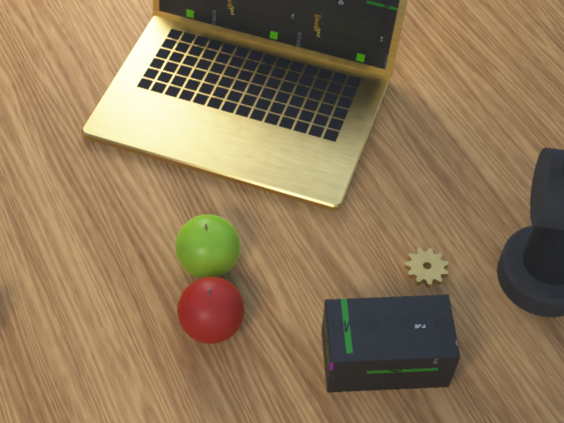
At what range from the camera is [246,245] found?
40.98 inches

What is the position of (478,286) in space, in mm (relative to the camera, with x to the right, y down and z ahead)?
(216, 83, 1014)

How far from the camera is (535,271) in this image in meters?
0.97

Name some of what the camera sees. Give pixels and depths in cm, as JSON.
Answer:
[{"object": "laptop", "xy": [256, 91], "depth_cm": 116.1}]

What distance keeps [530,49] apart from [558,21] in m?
0.07

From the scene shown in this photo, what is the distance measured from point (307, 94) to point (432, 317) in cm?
37.2

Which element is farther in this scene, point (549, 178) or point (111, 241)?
point (111, 241)

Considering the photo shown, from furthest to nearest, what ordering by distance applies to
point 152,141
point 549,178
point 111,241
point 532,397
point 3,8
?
point 3,8
point 152,141
point 111,241
point 532,397
point 549,178

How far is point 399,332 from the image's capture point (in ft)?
2.96

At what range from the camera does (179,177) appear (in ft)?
3.59

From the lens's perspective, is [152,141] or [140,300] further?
[152,141]

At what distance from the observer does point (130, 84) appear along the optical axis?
1166mm

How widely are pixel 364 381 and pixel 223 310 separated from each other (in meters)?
0.16

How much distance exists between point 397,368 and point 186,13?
0.58 m

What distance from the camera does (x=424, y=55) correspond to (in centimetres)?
122.0

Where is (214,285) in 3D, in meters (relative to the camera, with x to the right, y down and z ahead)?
(-0.068, 0.076, 0.936)

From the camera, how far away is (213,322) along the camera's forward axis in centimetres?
92.2

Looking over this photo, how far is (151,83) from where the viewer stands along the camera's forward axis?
116.6 cm
